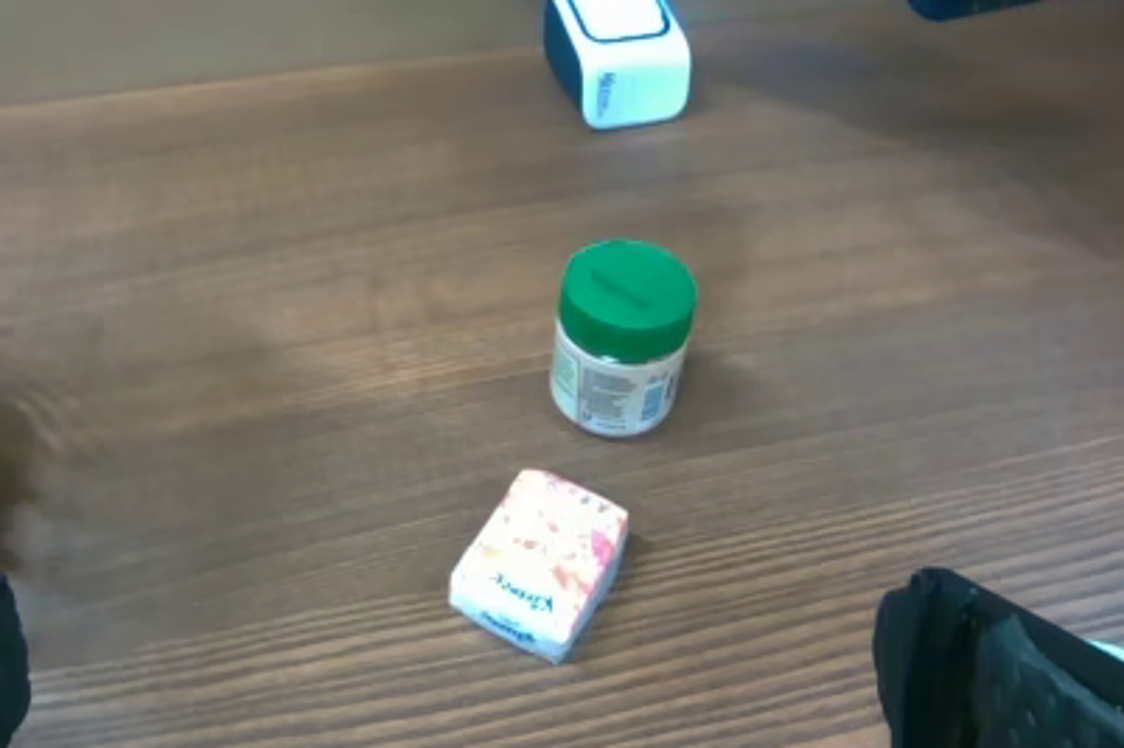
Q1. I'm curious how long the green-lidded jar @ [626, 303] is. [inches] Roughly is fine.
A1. 4 in

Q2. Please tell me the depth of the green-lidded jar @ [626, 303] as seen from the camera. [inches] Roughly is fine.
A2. 17 in

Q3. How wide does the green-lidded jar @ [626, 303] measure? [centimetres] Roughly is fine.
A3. 6 cm

